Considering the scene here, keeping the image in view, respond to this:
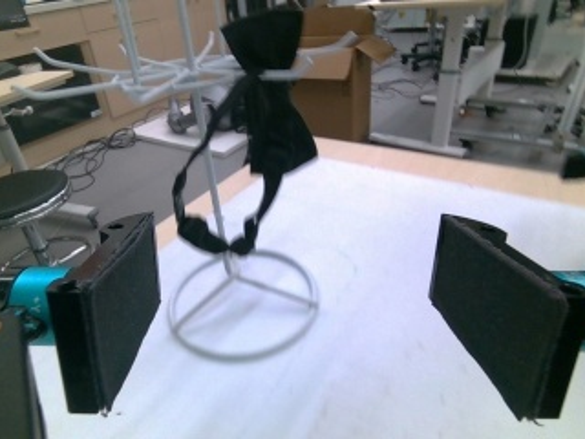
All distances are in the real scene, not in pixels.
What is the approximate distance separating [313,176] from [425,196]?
0.146 meters

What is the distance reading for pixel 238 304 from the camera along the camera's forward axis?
35.6 cm

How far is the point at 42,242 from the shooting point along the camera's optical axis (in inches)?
47.38

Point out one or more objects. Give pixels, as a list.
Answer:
- black bow tie (265, 101)

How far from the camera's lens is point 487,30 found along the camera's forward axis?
257.7 centimetres

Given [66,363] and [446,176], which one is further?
[446,176]

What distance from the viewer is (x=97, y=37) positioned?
2377 millimetres

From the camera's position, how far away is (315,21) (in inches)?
82.57

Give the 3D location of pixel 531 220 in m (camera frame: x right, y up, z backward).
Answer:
(0.249, -0.001, -0.439)

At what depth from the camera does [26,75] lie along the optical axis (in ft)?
4.568

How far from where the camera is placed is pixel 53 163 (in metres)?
2.274

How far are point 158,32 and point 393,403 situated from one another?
119.70 inches

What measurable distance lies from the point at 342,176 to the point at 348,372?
1.012ft

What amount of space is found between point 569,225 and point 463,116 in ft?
7.268

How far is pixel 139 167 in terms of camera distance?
2153mm

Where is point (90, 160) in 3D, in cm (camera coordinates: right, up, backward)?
(-121.8, 35.9, -228.5)

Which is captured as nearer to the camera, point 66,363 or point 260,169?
point 66,363

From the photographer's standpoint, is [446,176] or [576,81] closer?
[446,176]
